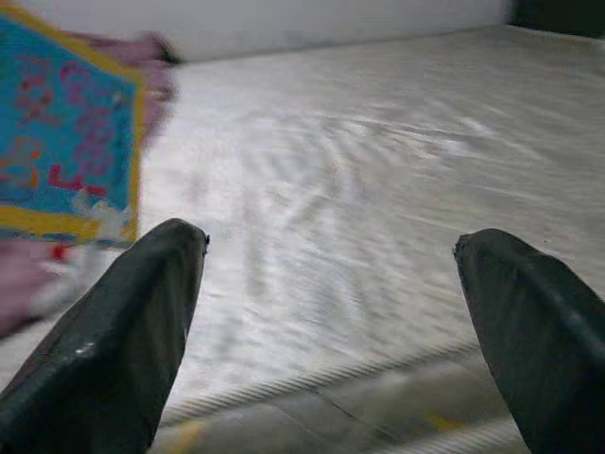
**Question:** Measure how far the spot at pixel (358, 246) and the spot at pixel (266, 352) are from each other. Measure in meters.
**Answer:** They're about 0.152 meters apart.

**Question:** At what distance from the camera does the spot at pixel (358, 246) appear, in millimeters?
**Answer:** It's roughly 393 millimeters from the lens.

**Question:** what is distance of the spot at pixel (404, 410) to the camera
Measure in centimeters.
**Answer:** About 26.9 centimeters from the camera.

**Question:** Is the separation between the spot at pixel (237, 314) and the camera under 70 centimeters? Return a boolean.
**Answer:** true

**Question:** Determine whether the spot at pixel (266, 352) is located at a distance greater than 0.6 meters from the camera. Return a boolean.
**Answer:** false

